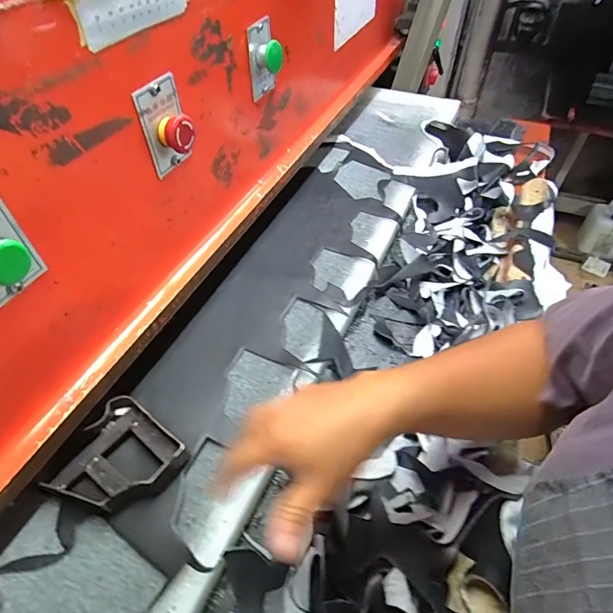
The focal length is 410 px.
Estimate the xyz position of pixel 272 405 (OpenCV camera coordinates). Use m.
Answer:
(-0.028, 0.080, 0.336)

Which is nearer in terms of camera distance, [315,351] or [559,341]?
[559,341]

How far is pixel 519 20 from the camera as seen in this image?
1.65 metres

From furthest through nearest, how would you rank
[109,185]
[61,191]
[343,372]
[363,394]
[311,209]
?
[311,209]
[343,372]
[109,185]
[61,191]
[363,394]

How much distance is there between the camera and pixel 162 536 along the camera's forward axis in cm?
39.0

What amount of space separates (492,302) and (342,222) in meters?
0.28

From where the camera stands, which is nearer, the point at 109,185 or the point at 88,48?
the point at 88,48

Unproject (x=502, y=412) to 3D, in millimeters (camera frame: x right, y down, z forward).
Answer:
(159, 86, 338)

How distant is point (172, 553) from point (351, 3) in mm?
929

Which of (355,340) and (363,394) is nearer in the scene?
(363,394)

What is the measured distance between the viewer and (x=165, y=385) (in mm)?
513

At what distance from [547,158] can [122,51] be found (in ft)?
2.69

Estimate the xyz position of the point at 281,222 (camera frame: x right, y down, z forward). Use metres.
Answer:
(-0.044, -0.148, 0.722)

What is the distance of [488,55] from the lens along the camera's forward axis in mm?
1859

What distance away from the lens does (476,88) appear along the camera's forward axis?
2044 mm

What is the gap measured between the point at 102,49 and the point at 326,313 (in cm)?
38.0

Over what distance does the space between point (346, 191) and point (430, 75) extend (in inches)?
31.02

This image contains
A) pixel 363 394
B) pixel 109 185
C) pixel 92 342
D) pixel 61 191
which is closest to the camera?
pixel 363 394

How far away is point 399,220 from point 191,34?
418 mm

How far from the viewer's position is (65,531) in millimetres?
396

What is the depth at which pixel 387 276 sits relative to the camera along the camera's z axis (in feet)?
2.13

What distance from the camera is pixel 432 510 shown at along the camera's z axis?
0.41 metres

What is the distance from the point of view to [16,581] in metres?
0.37
